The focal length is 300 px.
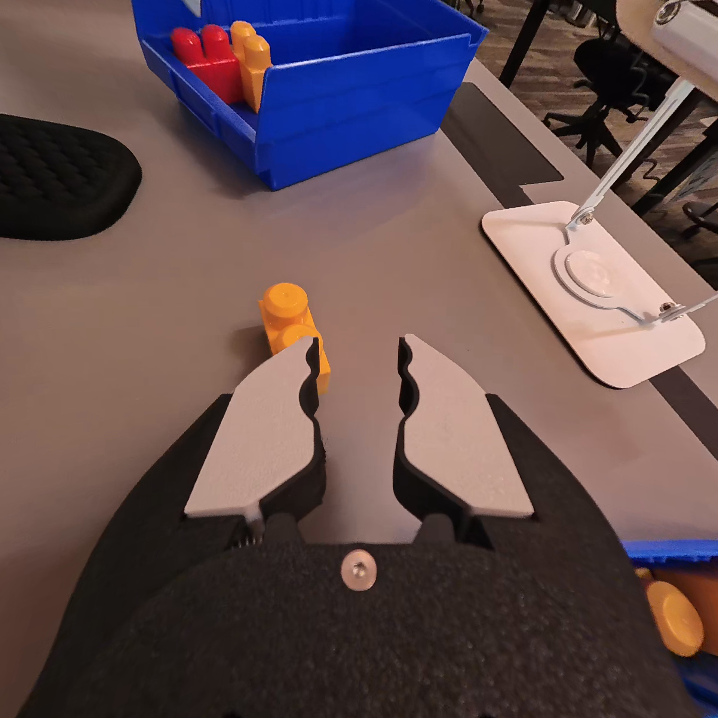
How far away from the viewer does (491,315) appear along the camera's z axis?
28.0 centimetres

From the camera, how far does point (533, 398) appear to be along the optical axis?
24.7 cm

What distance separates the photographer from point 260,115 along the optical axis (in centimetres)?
23.6

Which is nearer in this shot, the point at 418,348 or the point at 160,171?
the point at 418,348

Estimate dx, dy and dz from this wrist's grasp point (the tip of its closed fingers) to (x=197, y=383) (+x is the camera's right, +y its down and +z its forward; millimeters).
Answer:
(-111, 25, 63)

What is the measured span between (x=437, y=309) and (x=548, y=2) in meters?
2.553

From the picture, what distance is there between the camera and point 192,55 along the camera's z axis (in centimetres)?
30.8

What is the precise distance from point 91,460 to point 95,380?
0.170 feet

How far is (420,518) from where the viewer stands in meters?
0.075

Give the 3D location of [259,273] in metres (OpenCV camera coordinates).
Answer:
(-0.085, -0.073, 0.257)

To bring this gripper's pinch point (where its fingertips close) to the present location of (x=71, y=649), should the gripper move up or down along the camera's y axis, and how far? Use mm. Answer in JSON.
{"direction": "down", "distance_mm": 51}

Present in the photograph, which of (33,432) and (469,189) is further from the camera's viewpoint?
(469,189)

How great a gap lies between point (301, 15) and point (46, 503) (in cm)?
55.5

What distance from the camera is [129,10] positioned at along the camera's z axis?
41.9cm

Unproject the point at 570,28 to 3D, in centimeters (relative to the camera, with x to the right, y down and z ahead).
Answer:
(233.4, -365.7, 333.0)

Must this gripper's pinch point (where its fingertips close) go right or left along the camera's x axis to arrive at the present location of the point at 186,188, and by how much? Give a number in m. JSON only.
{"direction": "left", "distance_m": 0.165}

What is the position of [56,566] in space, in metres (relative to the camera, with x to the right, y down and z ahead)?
(-0.154, 0.105, 0.153)

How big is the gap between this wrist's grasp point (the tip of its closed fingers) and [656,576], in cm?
20.4

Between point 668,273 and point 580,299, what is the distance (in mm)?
157

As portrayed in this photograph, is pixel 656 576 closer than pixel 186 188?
Yes

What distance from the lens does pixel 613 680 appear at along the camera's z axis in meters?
0.039

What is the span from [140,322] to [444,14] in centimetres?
46.2

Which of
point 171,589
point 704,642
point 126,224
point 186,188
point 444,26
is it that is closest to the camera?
point 171,589

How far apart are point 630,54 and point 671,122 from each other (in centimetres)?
48.0

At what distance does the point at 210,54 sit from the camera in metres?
0.319

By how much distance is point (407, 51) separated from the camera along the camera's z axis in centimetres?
27.5

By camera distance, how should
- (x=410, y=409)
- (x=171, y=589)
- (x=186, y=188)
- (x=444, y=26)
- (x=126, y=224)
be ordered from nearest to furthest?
(x=171, y=589) → (x=410, y=409) → (x=126, y=224) → (x=186, y=188) → (x=444, y=26)
